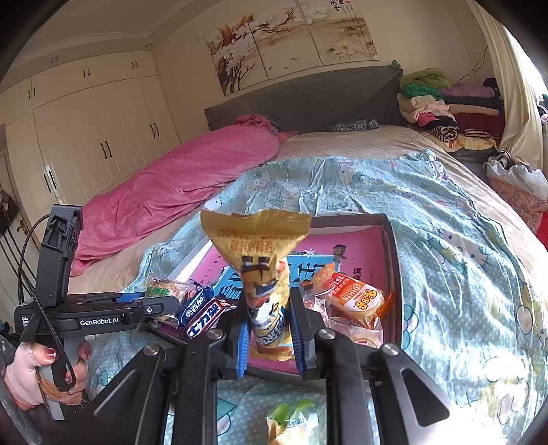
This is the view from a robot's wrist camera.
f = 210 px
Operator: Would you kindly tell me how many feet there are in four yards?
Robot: There are 12 feet in four yards.
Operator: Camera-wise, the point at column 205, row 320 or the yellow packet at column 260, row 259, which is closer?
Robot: Closer: the yellow packet
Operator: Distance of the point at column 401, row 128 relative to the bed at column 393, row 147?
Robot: It's about 742 millimetres.
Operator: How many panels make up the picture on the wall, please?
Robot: Three panels
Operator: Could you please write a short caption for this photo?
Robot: A gripper holds up a shiny gold packet above a box of wrapped treats on a bed.
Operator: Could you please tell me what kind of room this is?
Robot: A bedroom
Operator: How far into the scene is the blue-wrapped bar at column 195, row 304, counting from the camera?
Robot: Approximately 235 millimetres.
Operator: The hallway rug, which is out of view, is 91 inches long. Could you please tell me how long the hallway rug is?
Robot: 91 inches
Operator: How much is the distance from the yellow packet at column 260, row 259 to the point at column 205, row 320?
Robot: Just about 173 millimetres.
